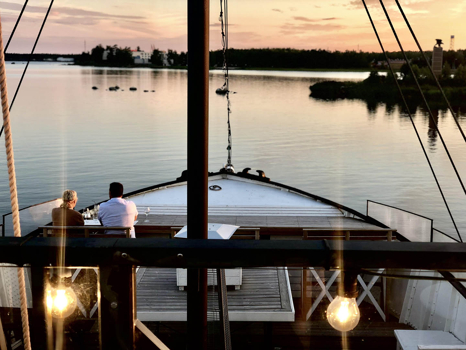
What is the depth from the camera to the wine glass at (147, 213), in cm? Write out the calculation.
Edges: (147, 207), (147, 222)
Physical size parallel to the image plane ≈ 22.7 cm
Apparent size = 222 - 207 = 15 px
Focal length ≈ 510 px
Distance from the camera = focal length · physical size / apparent size = 510 · 22.7 / 15 = 771.8 cm
